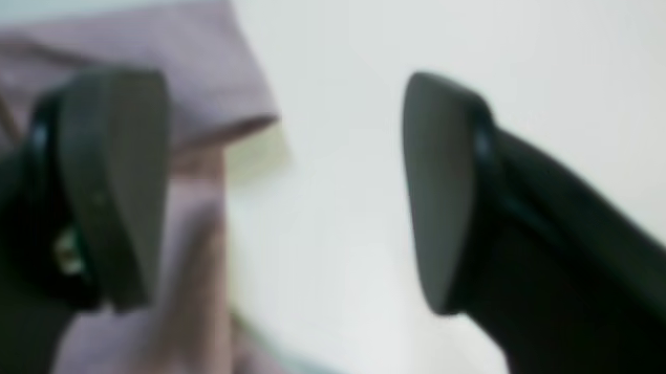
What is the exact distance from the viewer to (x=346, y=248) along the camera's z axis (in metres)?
0.176

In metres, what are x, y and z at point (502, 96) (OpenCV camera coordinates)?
(0.053, -0.029, 0.184)

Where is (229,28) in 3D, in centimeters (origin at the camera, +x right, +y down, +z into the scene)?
(-2.9, -4.4, 15.6)

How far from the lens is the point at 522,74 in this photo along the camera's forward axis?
0.185 m

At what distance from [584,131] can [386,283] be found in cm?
8.2

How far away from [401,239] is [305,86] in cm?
5.5

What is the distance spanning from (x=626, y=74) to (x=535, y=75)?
3.4 centimetres

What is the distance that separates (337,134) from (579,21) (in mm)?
88

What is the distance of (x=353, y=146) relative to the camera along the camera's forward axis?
172mm

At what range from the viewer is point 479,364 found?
0.638 feet

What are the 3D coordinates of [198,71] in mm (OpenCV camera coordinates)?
(-37, -32, 153)

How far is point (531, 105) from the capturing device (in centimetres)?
18.7

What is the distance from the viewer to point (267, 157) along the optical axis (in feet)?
0.540

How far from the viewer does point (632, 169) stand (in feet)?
0.660

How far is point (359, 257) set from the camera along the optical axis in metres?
0.177

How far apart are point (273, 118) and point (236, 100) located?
12 mm

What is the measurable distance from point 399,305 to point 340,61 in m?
0.077

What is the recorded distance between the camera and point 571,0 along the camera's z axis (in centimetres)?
18.7
